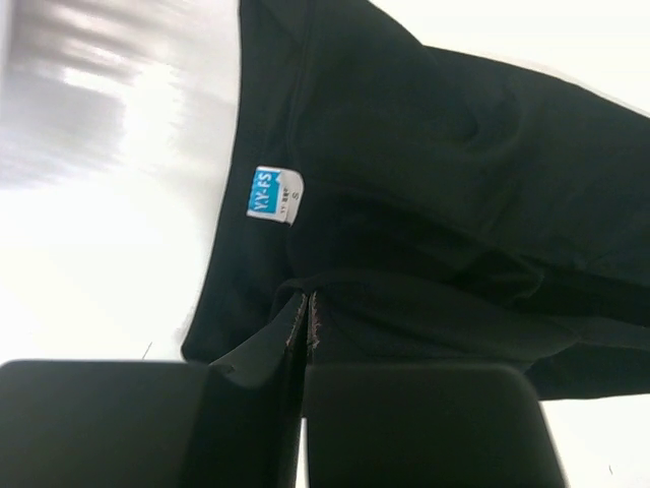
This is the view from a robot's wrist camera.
Prompt: Depth of pixel (x=212, y=34) from the viewer? [cm]
Response: 16.4 cm

Prompt: Check which of pixel (x=259, y=98) and pixel (x=562, y=403) is farther from the camera.
Response: Pixel (x=562, y=403)

Prompt: Tell me how far into the scene pixel (x=586, y=438) sits, measured from the camera. [cm]
Response: 36.5 cm

Prompt: How far is pixel (x=266, y=15) from me, looking through this camera? [cm]
Response: 16.5 cm

